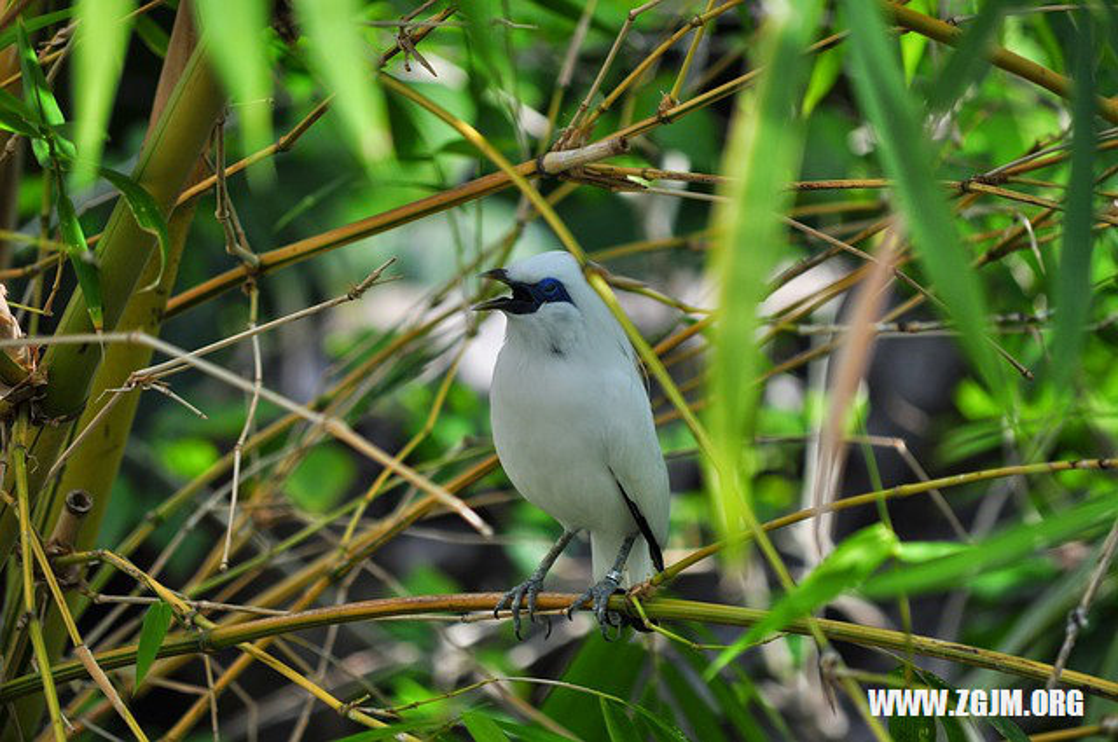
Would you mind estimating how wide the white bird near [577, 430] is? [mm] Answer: That'd be about 87 mm.
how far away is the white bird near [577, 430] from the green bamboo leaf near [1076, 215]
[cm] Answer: It's about 41.4 cm.
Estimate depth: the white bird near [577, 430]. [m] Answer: 1.058 m.
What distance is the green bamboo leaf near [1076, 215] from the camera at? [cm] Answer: Maybe 69.3 cm.
